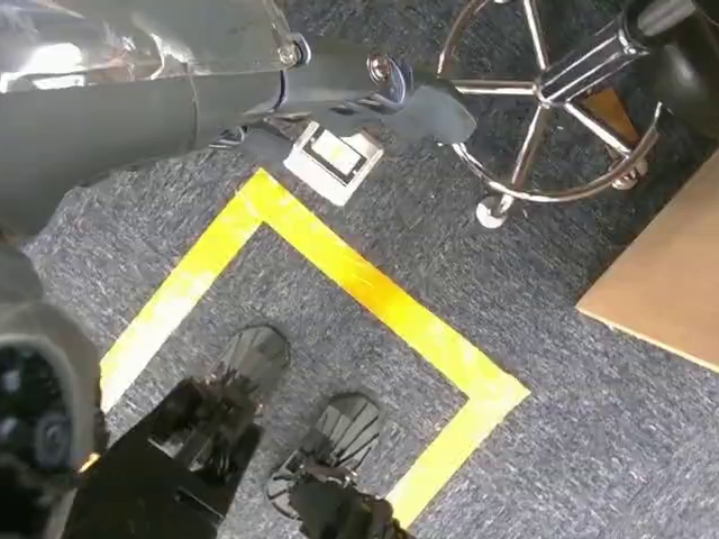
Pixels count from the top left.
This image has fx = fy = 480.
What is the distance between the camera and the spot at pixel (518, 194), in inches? Its depth is about 27.0 in.
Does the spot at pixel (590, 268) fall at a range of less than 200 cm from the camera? yep
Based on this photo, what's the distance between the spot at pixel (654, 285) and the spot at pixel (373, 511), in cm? Roughly 49.2 cm.
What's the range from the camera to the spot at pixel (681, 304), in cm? The depth is 58.4 cm.
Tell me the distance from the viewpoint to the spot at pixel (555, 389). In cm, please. The spot at pixel (555, 389) sits about 80.7 cm away.
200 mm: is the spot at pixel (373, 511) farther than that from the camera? yep
